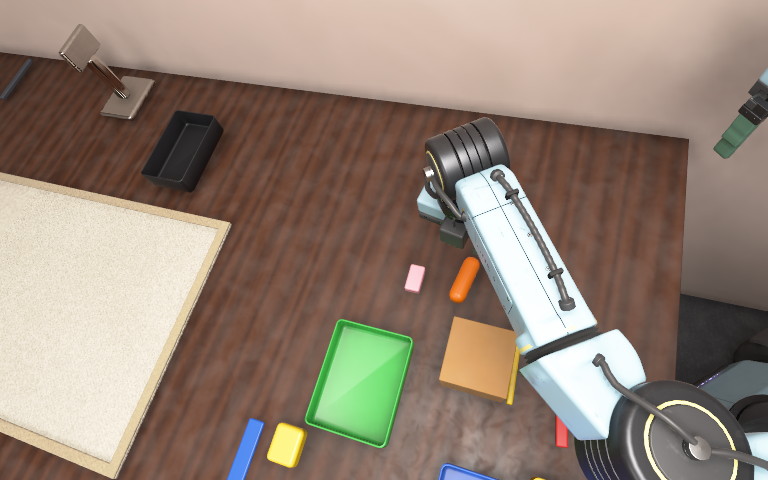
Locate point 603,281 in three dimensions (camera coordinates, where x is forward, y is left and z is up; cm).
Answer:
(79.3, -38.2, -7.2)

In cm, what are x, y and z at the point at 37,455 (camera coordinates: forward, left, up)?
(82.8, 63.0, -39.2)

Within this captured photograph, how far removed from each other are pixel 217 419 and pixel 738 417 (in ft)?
3.626

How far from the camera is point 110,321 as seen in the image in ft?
2.981

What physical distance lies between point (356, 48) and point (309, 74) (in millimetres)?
162

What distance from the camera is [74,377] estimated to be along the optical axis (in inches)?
34.32

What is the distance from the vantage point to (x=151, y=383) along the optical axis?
83.7cm

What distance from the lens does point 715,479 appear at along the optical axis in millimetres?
308

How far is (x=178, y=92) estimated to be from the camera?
3.785ft

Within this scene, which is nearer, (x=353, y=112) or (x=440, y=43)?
(x=440, y=43)

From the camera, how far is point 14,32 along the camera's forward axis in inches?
48.15

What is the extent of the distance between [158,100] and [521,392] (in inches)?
42.48

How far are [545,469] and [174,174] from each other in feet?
3.108

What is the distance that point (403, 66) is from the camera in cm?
92.0

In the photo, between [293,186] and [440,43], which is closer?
[440,43]

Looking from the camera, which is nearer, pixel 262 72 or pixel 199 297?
pixel 199 297

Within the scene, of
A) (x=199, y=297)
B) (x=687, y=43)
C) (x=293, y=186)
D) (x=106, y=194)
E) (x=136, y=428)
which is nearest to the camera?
(x=687, y=43)

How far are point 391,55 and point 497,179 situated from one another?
0.583 m

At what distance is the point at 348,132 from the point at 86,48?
0.619 m

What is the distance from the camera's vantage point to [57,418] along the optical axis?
843 mm

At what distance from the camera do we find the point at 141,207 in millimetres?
1007

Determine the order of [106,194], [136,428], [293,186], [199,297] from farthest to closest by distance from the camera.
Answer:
[106,194] → [293,186] → [199,297] → [136,428]

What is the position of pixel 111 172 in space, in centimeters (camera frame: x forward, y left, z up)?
(108.0, 64.6, 16.0)
